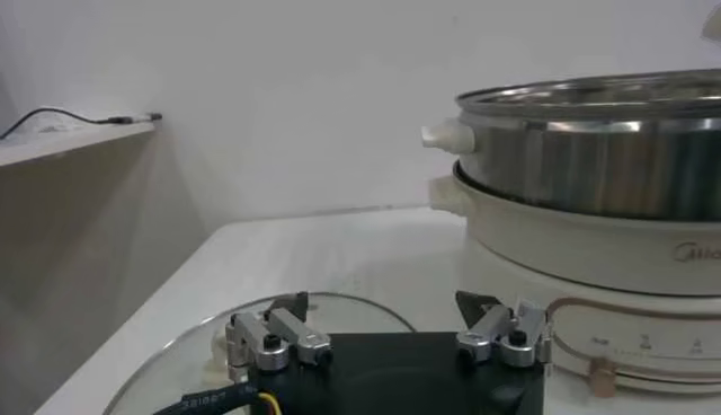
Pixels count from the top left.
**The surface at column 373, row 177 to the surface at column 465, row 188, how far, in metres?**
0.395

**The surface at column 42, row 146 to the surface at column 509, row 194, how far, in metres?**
0.570

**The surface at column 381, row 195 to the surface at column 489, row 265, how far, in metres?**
0.414

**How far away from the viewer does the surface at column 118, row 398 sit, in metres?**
0.332

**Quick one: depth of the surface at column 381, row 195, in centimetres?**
73.8

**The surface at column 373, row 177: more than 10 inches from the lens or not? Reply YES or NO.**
YES

